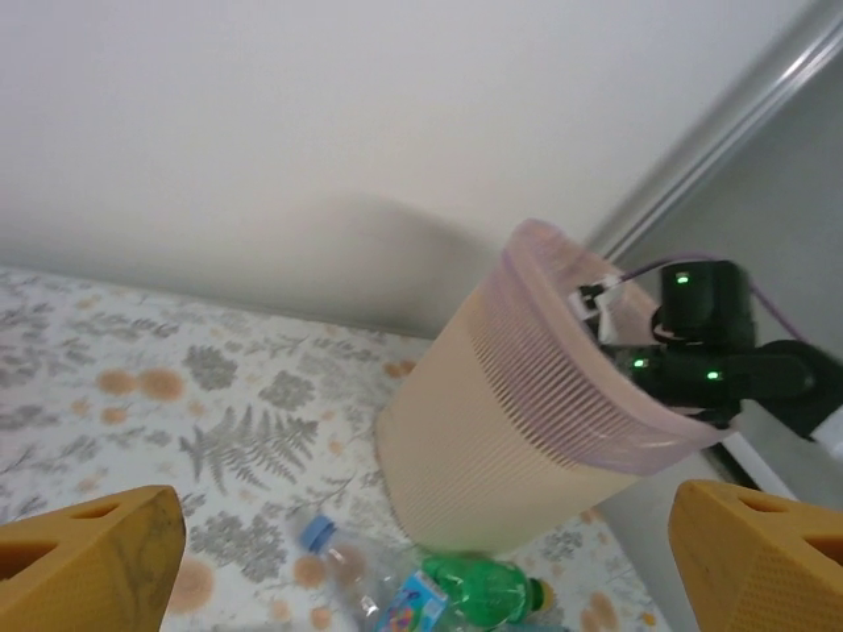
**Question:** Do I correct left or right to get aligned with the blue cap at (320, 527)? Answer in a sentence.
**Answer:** From the hand's current position, the blue cap at (320, 527) is to the left.

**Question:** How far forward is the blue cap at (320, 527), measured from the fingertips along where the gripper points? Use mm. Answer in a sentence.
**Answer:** Moving straight along its axis, the tool tip reaches the level of the blue cap at (320, 527) after 269 millimeters.

